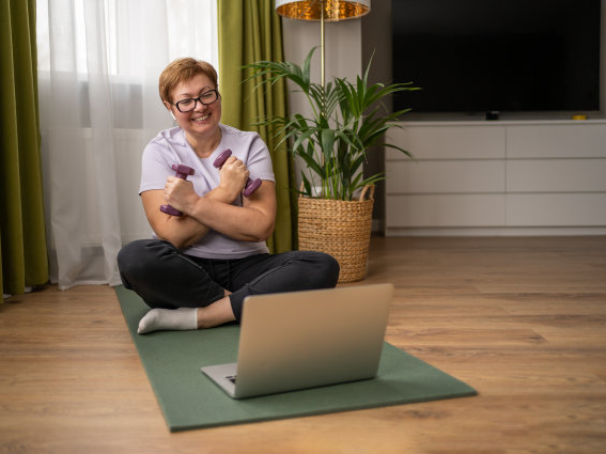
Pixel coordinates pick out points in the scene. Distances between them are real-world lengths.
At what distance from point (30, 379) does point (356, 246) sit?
1.54m

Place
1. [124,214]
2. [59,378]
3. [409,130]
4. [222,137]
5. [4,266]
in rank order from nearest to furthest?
[59,378]
[222,137]
[4,266]
[124,214]
[409,130]

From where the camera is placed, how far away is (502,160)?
4.29m

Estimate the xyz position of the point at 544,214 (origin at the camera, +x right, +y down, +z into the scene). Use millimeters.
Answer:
(1592, -85, 4304)

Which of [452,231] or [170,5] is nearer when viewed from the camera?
[170,5]

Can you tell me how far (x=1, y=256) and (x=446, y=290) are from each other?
1.67m

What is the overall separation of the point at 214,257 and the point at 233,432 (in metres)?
0.85

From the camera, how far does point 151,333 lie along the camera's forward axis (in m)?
1.88

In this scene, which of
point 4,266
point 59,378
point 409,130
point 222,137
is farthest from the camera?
point 409,130

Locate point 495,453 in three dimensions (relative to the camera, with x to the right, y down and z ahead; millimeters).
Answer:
(323, 381, 1096)

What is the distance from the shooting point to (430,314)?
2133mm

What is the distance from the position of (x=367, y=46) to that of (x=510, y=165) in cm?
134

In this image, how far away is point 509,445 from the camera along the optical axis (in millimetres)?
1124

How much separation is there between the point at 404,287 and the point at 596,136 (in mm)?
2382

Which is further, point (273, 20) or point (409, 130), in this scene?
point (409, 130)

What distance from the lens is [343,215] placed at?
8.86 ft

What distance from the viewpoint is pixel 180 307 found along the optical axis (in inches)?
76.0

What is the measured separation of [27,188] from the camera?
2.53m

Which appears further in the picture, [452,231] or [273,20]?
[452,231]

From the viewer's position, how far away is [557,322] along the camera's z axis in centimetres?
203

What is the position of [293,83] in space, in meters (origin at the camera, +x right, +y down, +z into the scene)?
(-0.05, -0.73, 3.32)

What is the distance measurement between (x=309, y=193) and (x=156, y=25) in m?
1.02

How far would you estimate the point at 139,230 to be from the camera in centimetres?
293
